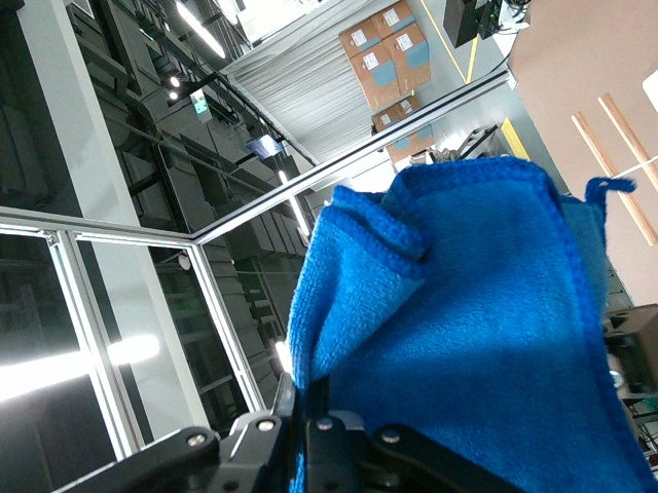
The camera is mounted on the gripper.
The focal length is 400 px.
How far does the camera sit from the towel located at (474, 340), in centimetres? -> 15.0 centimetres
